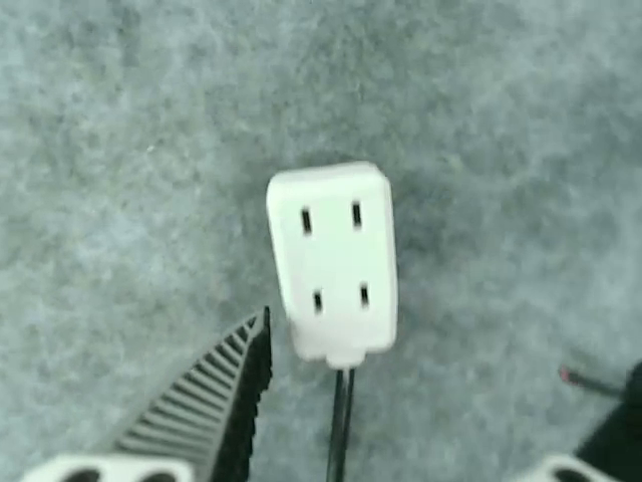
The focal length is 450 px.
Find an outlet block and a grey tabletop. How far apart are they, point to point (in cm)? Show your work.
Outlet block: at (331, 261), depth ≈ 10.2 cm
Grey tabletop: at (121, 121), depth ≈ 10.6 cm
Gap across the image ≈ 5.8 cm
Depth gap = 10.6 - 10.2 = 0.4 cm
Total distance = sqrt(gap across the image^2 + depth gap^2) = sqrt(5.8^2 + 0.4^2) = 5.8 cm
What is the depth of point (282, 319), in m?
0.125
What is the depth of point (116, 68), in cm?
10.2
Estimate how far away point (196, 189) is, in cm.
11.3
